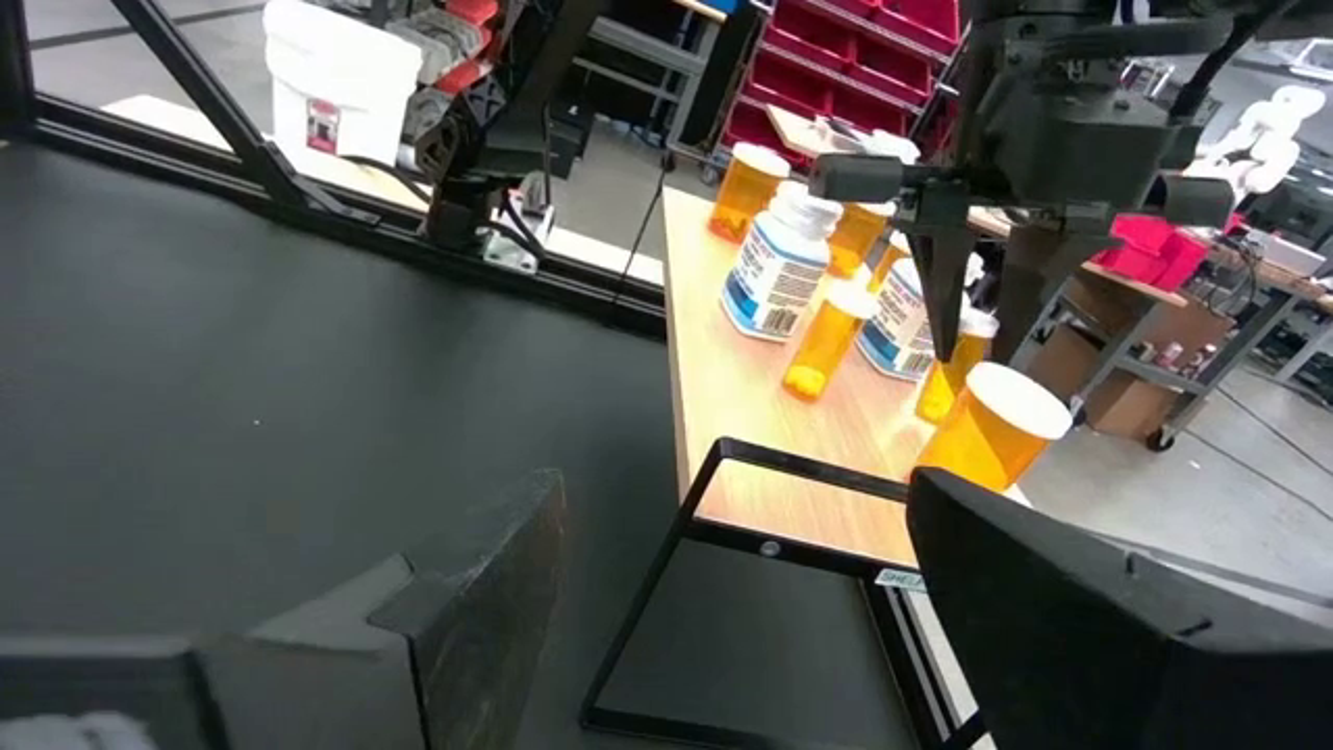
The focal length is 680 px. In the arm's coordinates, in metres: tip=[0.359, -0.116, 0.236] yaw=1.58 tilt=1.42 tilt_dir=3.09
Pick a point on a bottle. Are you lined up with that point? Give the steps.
Bottle: pixel (771, 284)
Where the gripper would land if lowered straight down: below the picture
Error right in the picture ≈ 0.068 m
Error up in the picture ≈ 0.269 m
Picture right, in the arm's axes = (cos(yaw), sin(yaw)) = (cos(1.58), sin(1.58)) = (-0.009, 1.000)
Picture up, in the arm's axes = (-sin(yaw), cos(yaw)) = (-1.000, -0.009)
Move = error right × picture right + error up × picture up = 0.068 × (-0.009, 1.000) + 0.269 × (-1.000, -0.009) = (-0.270, 0.066) m
Target = tip + move = (0.359, -0.116) + (-0.270, 0.066) = (0.089, -0.050) m
Distance to move = √((-0.270)² + 0.066²) = 0.278 m
Lined up (within 0.02 m)? 0.278 ≥ 0.02, so no
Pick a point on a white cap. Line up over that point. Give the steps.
White cap: pixel (1011, 394)
Where the gripper would land if lowered straight down: below the picture
Error right in the picture ≈ 0.160 m
Error up in the picture ≈ 0.167 m
Picture right, in the arm's axes = (cos(yaw), sin(yaw)) = (cos(1.58), sin(1.58)) = (-0.009, 1.000)
Picture up, in the arm's axes = (-sin(yaw), cos(yaw)) = (-1.000, -0.009)
Move = error right × picture right + error up × picture up = 0.160 × (-0.009, 1.000) + 0.167 × (-1.000, -0.009) = (-0.168, 0.158) m
Target = tip + move = (0.359, -0.116) + (-0.168, 0.158) = (0.191, 0.042) m
Distance to move = √((-0.168)² + 0.158²) = 0.231 m
Lined up before moving (within 0.02 m)? 0.231 ≥ 0.02, so no
